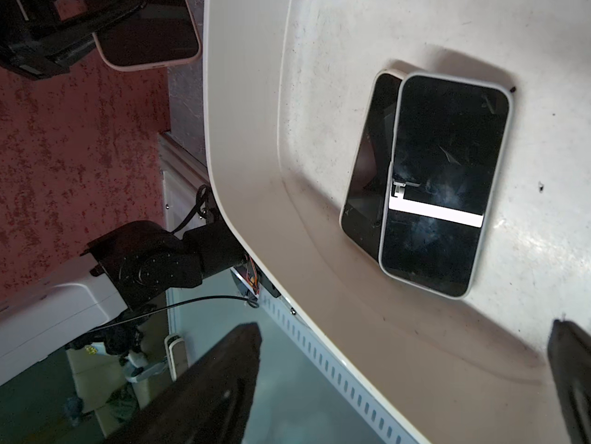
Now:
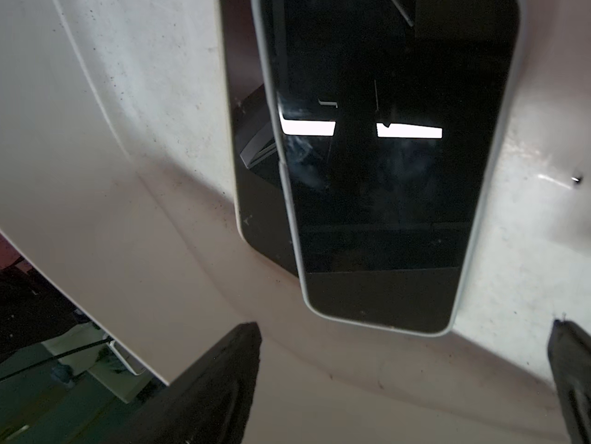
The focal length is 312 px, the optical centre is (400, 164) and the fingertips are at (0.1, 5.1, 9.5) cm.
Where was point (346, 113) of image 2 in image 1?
[427, 149]
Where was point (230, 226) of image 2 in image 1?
[331, 219]
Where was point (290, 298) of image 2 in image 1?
[363, 269]
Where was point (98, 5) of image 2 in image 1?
[298, 83]
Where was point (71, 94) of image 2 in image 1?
[268, 125]
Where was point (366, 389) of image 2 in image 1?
[406, 334]
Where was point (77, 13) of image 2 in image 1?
[287, 85]
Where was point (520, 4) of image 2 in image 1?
[510, 103]
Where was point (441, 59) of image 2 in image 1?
[475, 121]
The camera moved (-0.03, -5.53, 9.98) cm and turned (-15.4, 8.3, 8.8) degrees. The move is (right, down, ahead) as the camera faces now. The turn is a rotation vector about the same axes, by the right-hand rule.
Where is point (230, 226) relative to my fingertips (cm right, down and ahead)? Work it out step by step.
In image 1: (331, 219)
Lens distortion: small
Without the rotation = (331, 219) rotated by (15.4, -8.3, -8.8) degrees = (286, 149)
Parallax in y = 149 - 226 = -77 px
Pixels from centre = 149 - 164 = -15 px
Depth = (focal length · move down - pixels from centre · move ahead) / parallax = (312 · (-5.53) - (-15) · 9.98) / (-77) = (-1725.36 - (-149.7)) / (-77) = -1575.66 / (-77) = 20.5 cm
Right of the camera ≈ -11.2 cm
Down from the camera ≈ 3.8 cm
From the fingertips = (right, down, depth) - fingertips = (-11.2, 3.8, 20.5) - (0.1, 5.1, 9.5) = (-11.3, -1.3, 11.0) cm
Is that point where the fingertips would close? no
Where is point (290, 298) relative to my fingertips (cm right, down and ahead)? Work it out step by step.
In image 1: (363, 269)
Lens distortion: small
Without the rotation = (363, 269) rotated by (15.4, -8.3, -8.8) degrees = (329, 191)
Parallax in y = 191 - 298 = -107 px
Pixels from centre = 191 - 164 = 27 px
Depth = (focal length · move down - pixels from centre · move ahead) / parallax = (312 · (-5.53) - 27 · 9.98) / (-107) = (-1725.36 - 269.46) / (-107) = -1994.82 / (-107) = 18.6 cm
Right of the camera ≈ -6.6 cm
Down from the camera ≈ 7.5 cm
From the fingertips = (right, down, depth) - fingertips = (-6.6, 7.5, 18.6) - (0.1, 5.1, 9.5) = (-6.7, 2.4, 9.1) cm
Is that point where the fingertips would close? no
